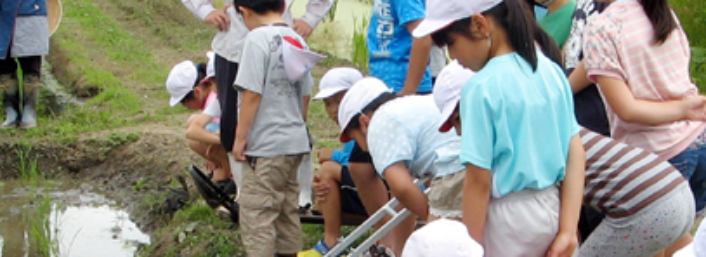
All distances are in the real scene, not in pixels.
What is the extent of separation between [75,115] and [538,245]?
5.07 m

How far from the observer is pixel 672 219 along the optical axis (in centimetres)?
320

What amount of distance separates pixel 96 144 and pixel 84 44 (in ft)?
12.6

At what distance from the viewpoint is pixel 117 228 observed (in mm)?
6029

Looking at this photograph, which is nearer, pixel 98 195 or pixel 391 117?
pixel 391 117

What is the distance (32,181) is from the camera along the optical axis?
667cm

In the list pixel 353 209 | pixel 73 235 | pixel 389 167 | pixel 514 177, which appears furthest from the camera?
pixel 73 235

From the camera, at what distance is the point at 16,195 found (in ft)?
21.5

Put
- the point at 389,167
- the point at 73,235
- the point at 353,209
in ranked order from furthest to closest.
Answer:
the point at 73,235
the point at 353,209
the point at 389,167

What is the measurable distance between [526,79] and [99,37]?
8412mm

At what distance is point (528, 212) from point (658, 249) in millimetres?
366

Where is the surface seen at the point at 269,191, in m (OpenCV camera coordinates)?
(-0.28, 0.21, 4.32)

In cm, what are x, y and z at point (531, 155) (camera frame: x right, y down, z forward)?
(41, 6, 307)

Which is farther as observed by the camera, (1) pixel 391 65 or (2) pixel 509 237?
(1) pixel 391 65

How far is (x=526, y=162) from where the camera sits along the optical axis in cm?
307

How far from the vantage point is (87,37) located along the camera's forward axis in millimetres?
11049

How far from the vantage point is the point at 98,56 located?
33.1 ft

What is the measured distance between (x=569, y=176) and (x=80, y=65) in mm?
6947

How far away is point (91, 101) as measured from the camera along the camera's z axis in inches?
325

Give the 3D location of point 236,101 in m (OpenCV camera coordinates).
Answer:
(-0.41, -0.10, 4.56)

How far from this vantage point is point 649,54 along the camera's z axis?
11.2 feet

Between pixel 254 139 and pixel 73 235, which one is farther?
pixel 73 235

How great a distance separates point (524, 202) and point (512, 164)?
0.11 m
